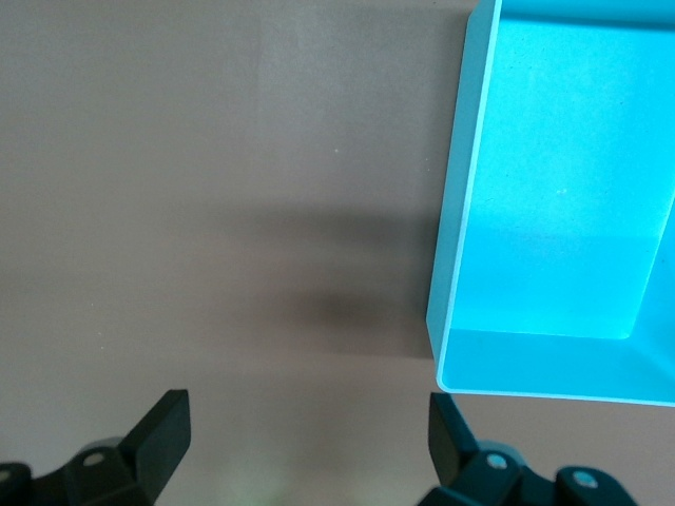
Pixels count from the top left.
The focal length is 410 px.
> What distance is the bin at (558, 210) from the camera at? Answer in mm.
393mm.
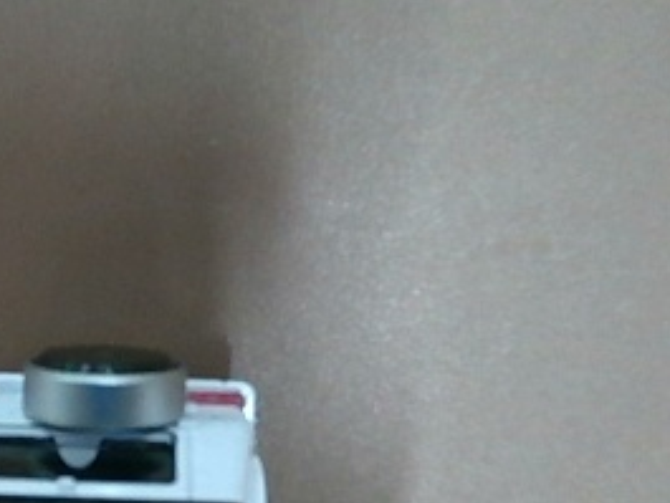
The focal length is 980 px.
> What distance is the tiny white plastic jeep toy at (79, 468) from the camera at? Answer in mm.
118mm.
